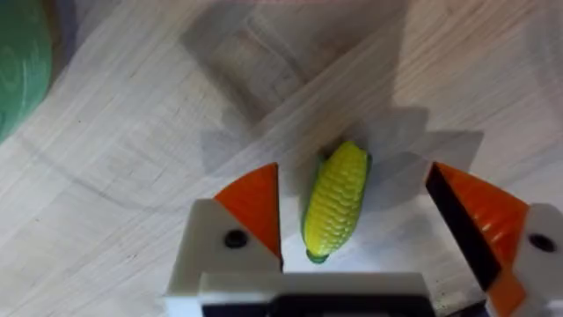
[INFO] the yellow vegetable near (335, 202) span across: 32 millimetres
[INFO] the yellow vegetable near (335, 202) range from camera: 197 millimetres
